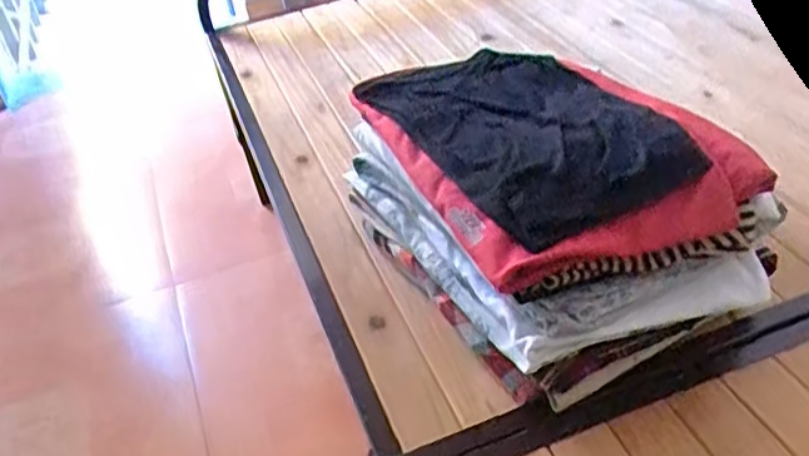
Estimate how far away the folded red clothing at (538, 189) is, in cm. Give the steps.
Endpoints: (353, 88), (775, 184)
Actual size ≈ 36.9 cm
Apparent size = √((775 - 353)² + (184 - 88)²) = 433 px
Focal length ≈ 720 px
Distance = focal length × actual size / apparent size = 720 × 36.9 / 433 = 61.4 cm
